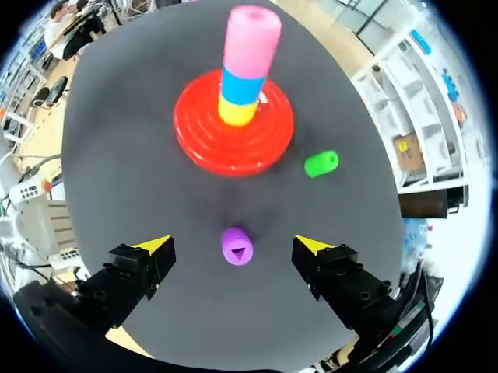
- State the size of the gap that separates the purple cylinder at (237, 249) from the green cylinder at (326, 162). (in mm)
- 123 mm
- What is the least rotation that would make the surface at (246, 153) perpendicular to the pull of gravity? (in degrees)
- 3°
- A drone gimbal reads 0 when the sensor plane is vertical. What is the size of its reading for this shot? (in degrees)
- 79°
